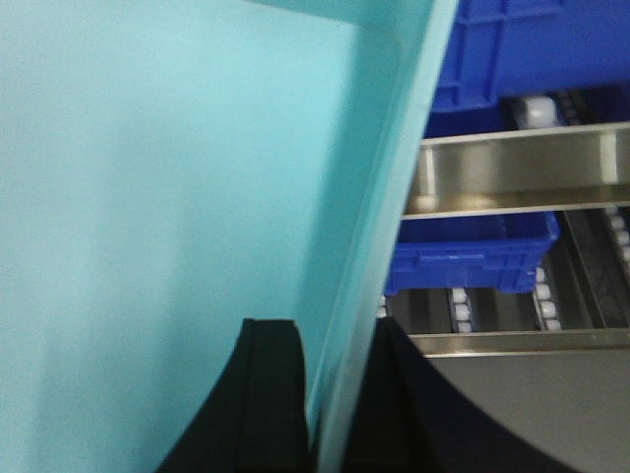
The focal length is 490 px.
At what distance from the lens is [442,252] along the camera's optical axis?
800mm

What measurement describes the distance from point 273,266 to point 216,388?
0.090 metres

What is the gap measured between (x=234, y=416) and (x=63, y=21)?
0.165 meters

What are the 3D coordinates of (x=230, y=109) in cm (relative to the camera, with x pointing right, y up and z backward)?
(-3.1, 4.1, -17.9)

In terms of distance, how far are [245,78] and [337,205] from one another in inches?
2.30

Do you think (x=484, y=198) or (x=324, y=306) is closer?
(x=324, y=306)

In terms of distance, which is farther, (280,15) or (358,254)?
(280,15)

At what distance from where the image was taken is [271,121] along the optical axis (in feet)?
0.583

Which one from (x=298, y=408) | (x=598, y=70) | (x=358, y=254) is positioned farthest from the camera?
(x=598, y=70)

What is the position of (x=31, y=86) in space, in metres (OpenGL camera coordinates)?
(-0.105, 0.050, -0.182)

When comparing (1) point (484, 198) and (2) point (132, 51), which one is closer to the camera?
(2) point (132, 51)

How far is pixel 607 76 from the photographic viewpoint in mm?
391

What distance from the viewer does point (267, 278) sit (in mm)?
175

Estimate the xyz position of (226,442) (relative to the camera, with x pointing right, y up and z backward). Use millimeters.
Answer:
(-13, -33, -73)

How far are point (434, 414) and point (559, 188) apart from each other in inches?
15.67

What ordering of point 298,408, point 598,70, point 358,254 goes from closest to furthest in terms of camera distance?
1. point 298,408
2. point 358,254
3. point 598,70

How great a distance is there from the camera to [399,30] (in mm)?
153

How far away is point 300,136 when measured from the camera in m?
0.176

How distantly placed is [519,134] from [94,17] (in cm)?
32.5

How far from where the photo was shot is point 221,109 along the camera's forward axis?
17.9cm

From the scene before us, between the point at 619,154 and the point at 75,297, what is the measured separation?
1.300ft

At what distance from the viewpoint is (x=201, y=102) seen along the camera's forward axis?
179 millimetres

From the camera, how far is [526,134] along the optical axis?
39.1 cm
